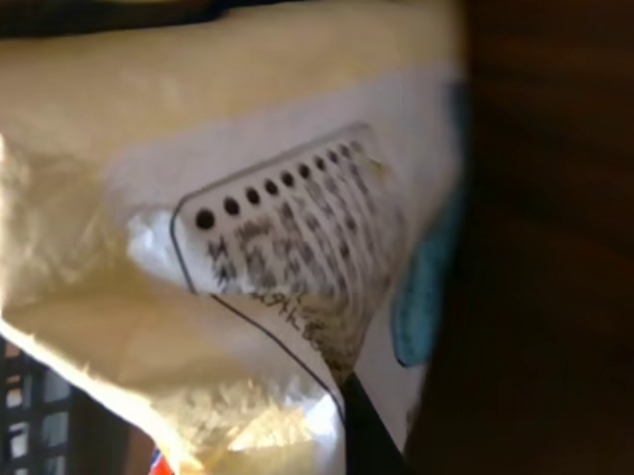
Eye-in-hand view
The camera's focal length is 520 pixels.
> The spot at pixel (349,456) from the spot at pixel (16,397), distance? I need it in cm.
around 27.9 cm
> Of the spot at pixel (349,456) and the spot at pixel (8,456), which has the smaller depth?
the spot at pixel (349,456)
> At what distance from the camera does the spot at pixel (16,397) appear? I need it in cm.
around 27.8 cm
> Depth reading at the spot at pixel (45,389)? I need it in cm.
around 28.9 cm
